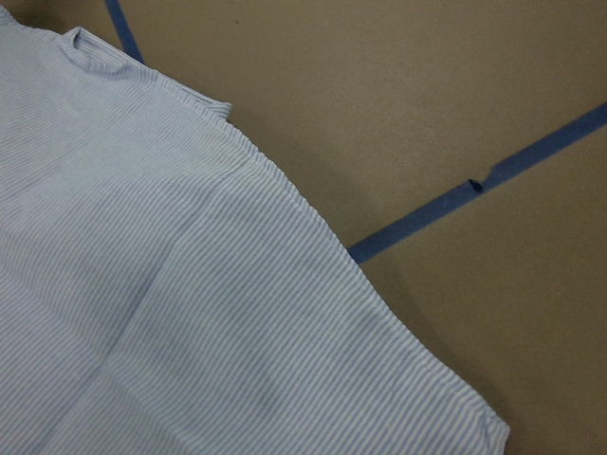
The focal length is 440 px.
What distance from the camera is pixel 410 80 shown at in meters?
0.238

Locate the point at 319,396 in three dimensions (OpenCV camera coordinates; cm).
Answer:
(0.6, 6.9, 17.7)

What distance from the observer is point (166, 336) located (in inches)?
7.96

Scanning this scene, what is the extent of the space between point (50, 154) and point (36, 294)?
0.302ft

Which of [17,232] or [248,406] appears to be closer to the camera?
[248,406]

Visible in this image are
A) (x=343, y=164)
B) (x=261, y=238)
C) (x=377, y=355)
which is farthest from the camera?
(x=343, y=164)

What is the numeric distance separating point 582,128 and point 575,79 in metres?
0.027

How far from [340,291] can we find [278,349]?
3.7 cm

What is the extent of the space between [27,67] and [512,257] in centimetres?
33.2

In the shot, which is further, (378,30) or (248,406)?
(378,30)

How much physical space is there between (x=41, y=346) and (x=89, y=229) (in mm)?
61

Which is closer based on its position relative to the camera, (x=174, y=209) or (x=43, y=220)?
(x=174, y=209)

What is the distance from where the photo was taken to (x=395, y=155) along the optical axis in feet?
0.728

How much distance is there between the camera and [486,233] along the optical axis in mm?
197

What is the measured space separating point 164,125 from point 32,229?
92 millimetres

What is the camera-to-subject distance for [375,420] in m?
0.168

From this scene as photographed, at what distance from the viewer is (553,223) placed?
0.192 metres

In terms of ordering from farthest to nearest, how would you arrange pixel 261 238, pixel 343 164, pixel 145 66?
pixel 145 66, pixel 343 164, pixel 261 238

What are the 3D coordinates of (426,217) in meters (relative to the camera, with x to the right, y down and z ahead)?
(0.057, -0.004, 0.206)

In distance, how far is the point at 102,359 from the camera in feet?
0.679

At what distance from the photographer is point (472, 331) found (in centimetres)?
18.3

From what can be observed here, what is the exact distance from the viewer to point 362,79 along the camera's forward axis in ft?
0.810

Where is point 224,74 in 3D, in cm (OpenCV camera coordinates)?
(-5.1, -9.6, 27.7)
